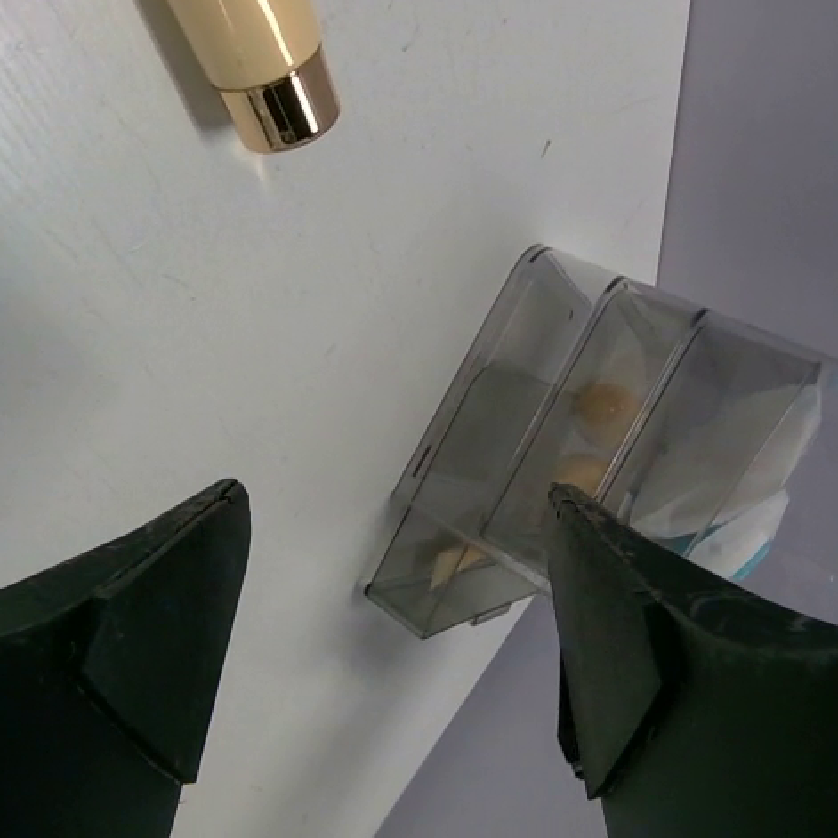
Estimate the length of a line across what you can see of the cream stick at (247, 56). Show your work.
Actual size ≈ 3.4 cm
Edges: (206, 77), (317, 21)
Size in pixels = √((317 - 206)² + (77 - 21)²) = 124 px
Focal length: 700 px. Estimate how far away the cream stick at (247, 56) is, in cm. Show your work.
Depth = focal length · actual size / size in pixels = 700 · 3.4 / 124 = 19.2 cm
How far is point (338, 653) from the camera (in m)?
0.463
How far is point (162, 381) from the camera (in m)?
0.247
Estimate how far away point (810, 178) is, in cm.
48.6
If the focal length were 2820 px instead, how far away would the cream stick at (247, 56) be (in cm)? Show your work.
Depth = focal length · actual size / size in pixels = 2820 · 3.4 / 124 = 77.3 cm
